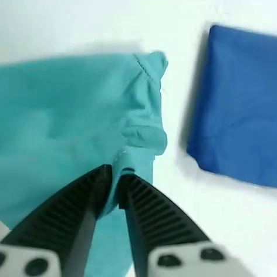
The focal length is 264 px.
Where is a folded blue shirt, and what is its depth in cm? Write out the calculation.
Position in the image: (250, 107)
Opposite edges: (242, 180), (269, 35)
Size in pixels = √((269 − 242)² + (180 − 35)²) = 147 px
Real size ≈ 13.7 cm
Depth = focal length × real size / size in pixels = 264 × 13.7 / 147 = 24.6 cm
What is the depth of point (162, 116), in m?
0.264
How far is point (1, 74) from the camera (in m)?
0.239
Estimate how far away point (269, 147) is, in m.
0.249
